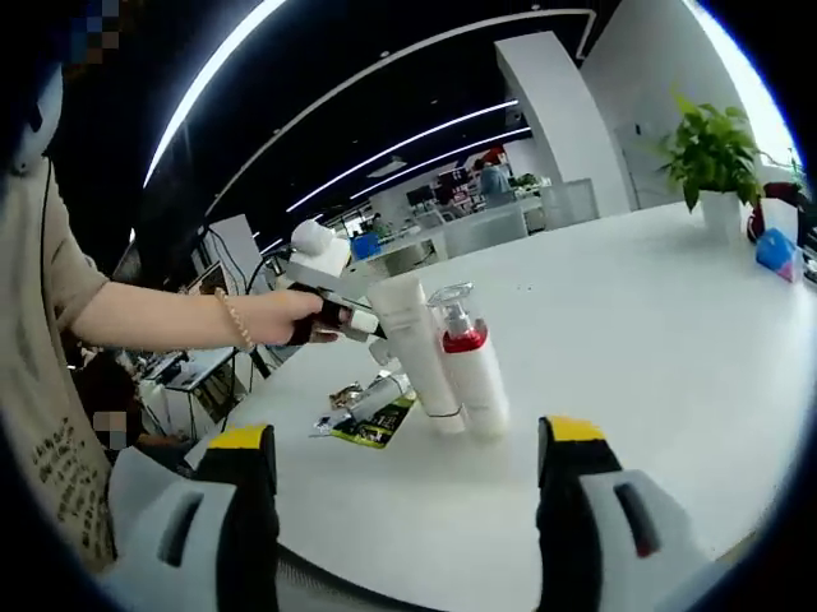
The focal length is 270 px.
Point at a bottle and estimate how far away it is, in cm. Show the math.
Pixel: (469, 356)
Edge pixels: (445, 369), (496, 354)
Size in the image = sqrt((496 - 445)**2 + (369 - 354)**2) = 53 px
Actual size ~ 4.7 cm
Depth = focal length * actual size / size in the image = 270 * 4.7 / 53 = 23.9 cm
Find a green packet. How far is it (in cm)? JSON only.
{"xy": [373, 432], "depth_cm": 33.3}
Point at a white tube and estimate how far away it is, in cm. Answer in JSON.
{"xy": [396, 298], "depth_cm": 24.4}
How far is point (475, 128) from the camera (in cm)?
457.6
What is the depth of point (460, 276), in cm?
87.3
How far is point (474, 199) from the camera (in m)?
4.417
